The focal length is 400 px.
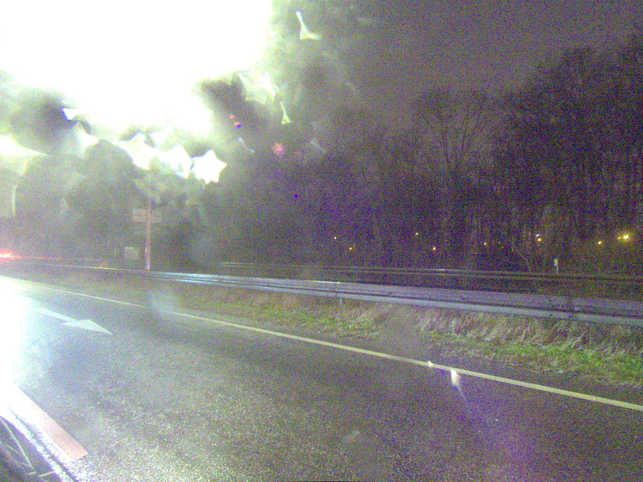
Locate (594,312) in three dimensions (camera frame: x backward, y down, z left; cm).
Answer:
(-486, 86, -337)

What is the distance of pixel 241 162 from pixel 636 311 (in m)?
38.4

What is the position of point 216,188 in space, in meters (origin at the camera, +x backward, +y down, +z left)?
(-76.56, -9.69, 19.94)

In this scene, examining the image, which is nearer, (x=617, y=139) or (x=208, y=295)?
(x=208, y=295)

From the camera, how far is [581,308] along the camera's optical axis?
16.7 feet

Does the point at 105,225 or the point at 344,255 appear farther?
the point at 105,225

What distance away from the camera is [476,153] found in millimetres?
41218

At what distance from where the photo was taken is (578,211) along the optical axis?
89.9 feet

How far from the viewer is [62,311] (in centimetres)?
966

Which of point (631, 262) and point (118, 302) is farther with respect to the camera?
point (631, 262)

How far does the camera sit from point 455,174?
41.4 m

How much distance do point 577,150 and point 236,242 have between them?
1133 inches

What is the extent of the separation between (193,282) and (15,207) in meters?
33.0

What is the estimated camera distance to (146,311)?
9398 mm

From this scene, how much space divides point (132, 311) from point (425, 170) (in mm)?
59638

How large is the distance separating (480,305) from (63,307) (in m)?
10.2

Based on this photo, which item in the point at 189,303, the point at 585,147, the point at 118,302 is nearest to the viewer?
the point at 189,303

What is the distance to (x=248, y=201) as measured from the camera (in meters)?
48.3

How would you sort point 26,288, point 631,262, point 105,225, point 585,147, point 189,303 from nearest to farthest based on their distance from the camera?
point 189,303 < point 26,288 < point 631,262 < point 585,147 < point 105,225

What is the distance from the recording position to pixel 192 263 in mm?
36921

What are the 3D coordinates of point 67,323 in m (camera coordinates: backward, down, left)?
(-8.16, 1.60, 5.07)

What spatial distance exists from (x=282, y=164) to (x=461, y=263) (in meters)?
30.0

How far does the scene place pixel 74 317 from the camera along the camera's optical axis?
8.73 meters
